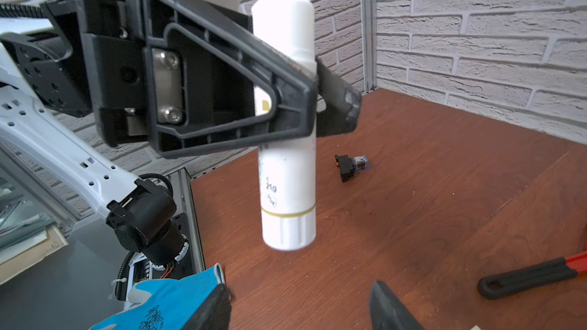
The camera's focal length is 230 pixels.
For alignment with the white cylindrical glue stick, how should the TCP move sideways and vertically in the tool frame in centimetres? Number only. Positive means left and down.
(0.3, -9.6)
Given the gripper's current pointing direction, how far ahead of the fingertips is the white cylindrical glue stick in centimetres? Number only.
2.7
